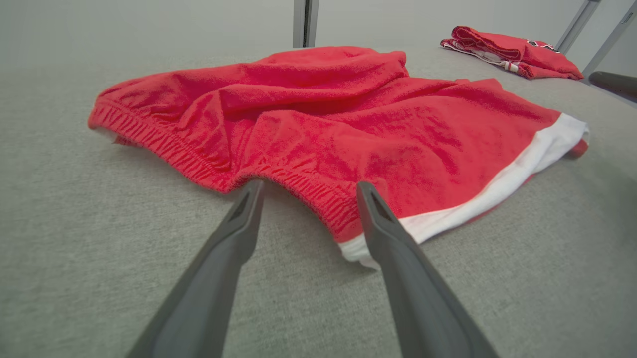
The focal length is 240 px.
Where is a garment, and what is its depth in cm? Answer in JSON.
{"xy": [317, 120], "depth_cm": 18.4}
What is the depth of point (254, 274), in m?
0.13
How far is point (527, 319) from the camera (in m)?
0.13
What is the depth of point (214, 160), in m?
0.16
